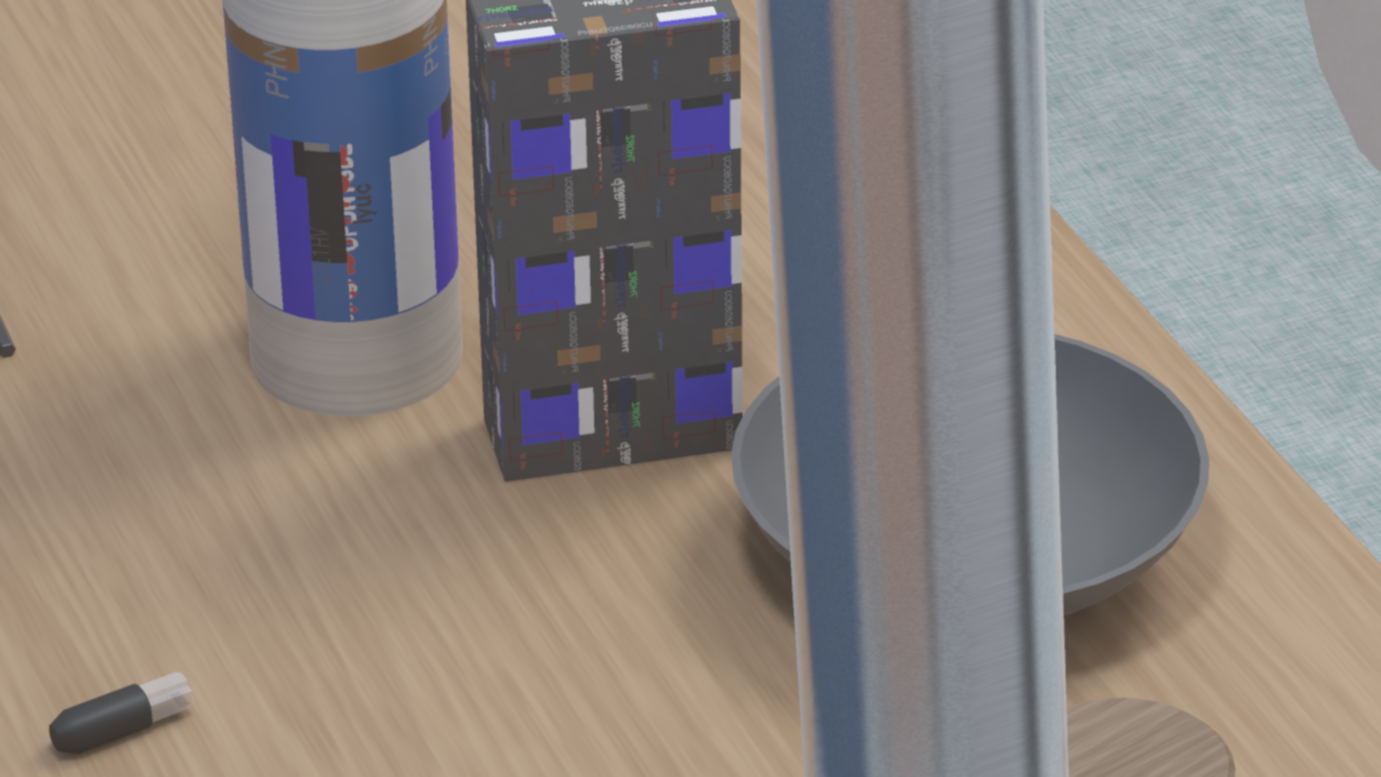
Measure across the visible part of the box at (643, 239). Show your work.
Real size ≈ 8.9 cm
Edge pixels: (477, 241), (741, 239)
Size in the image = √((741 - 477)² + (241 - 239)²) = 264 px
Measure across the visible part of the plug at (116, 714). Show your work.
Real size ≈ 4.8 cm
Edge pixels: (51, 739), (188, 687)
Size in the image = √((188 - 51)² + (739 - 687)²) = 147 px
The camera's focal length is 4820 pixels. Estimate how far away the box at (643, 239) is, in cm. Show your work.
Distance from the camera = focal length · real size / size in the image = 4820 · 8.9 / 264 = 162.5 cm
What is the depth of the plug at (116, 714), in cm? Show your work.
Distance from the camera = focal length · real size / size in the image = 4820 · 4.8 / 147 = 157.4 cm
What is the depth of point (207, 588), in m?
1.613
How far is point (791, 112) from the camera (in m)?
1.048
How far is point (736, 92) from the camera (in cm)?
159.1
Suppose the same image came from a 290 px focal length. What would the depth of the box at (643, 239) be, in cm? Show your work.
Distance from the camera = focal length · real size / size in the image = 290 · 8.9 / 264 = 9.8 cm
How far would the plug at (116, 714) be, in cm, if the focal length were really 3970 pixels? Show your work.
Distance from the camera = focal length · real size / size in the image = 3970 · 4.8 / 147 = 129.6 cm
